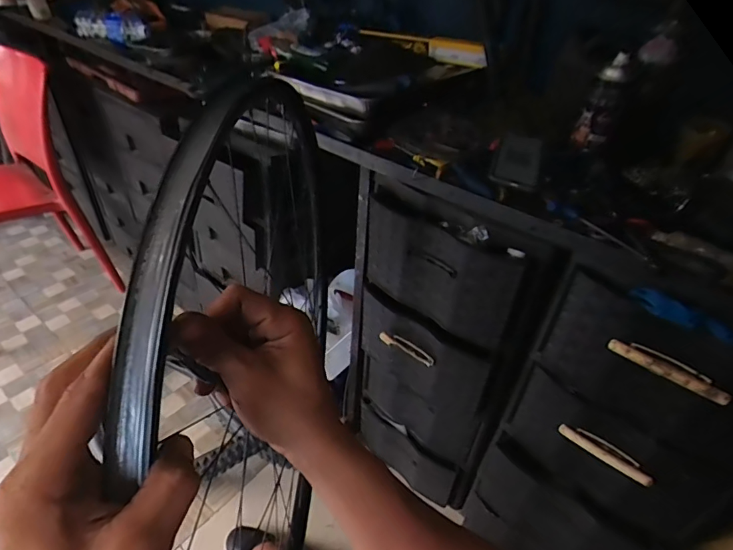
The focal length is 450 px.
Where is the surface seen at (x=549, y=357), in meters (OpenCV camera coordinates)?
(0.299, 0.134, 0.730)

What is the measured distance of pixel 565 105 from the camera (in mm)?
786

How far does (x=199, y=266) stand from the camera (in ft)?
4.64

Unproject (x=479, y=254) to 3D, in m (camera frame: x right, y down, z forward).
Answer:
(0.171, -0.031, 0.672)

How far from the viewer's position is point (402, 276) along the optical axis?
81.1 cm

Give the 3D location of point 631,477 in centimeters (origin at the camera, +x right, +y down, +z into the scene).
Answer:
(40.6, 30.9, 68.4)

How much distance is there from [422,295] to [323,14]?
837 millimetres

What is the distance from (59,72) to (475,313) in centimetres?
172.8

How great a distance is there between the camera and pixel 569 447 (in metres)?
0.78

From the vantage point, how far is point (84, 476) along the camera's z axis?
0.21m

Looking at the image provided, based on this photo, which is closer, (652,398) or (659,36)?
(652,398)

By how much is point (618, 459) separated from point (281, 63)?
2.951 feet

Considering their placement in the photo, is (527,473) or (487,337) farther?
(527,473)

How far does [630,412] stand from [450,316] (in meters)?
0.30

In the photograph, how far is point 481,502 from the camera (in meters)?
0.97

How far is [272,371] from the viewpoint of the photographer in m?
0.28

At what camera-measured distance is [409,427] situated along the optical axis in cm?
109.0

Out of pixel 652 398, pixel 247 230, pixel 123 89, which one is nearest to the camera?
pixel 652 398

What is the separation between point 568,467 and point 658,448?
0.18 meters

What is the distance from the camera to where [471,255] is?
26.81 inches

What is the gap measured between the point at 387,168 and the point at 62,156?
165.8 centimetres

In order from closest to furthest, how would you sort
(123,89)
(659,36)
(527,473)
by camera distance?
(659,36) → (527,473) → (123,89)

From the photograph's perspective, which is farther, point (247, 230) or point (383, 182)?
point (247, 230)
